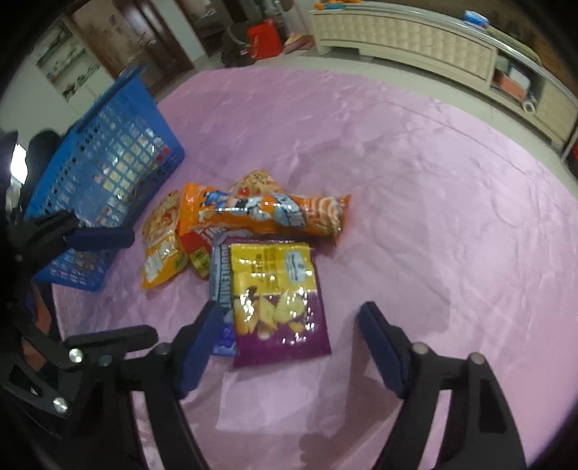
For the point at [113, 309] and the spot at pixel [278, 300], which is farther from the camera?
the point at [113, 309]

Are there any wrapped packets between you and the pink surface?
Yes, there are several wrapped packets lying on the pink surface.

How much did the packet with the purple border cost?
I can't tell from the photo how much that packet cost.

Is the point at [238, 419] farther from the camera than the point at [110, 163], or is it the other way around?
the point at [110, 163]

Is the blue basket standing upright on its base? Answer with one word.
No

What depth does the camera see the point at [172, 303] at? Roughly is fine. Write numbers in words.
seven inches

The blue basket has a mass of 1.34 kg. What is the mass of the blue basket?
1.34 kg

